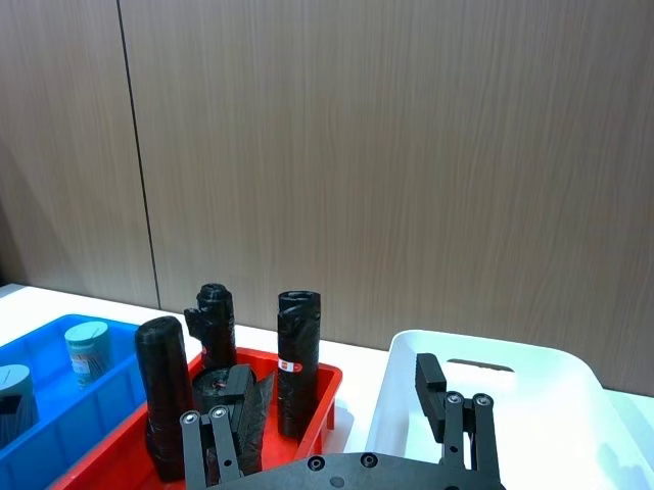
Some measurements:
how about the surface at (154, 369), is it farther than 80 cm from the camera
no
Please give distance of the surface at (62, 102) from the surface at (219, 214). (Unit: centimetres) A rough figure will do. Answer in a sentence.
The surface at (62, 102) and the surface at (219, 214) sit about 33 cm from each other.
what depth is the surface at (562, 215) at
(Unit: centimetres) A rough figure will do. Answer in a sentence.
Measured from the camera, the surface at (562, 215) is 49 cm away.
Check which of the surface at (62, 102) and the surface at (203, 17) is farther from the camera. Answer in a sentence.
Seen from the camera, of the surface at (62, 102) and the surface at (203, 17) the further one is the surface at (62, 102).
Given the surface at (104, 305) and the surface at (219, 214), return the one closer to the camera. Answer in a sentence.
Depth-wise, of the surface at (104, 305) and the surface at (219, 214), the nearer is the surface at (219, 214).
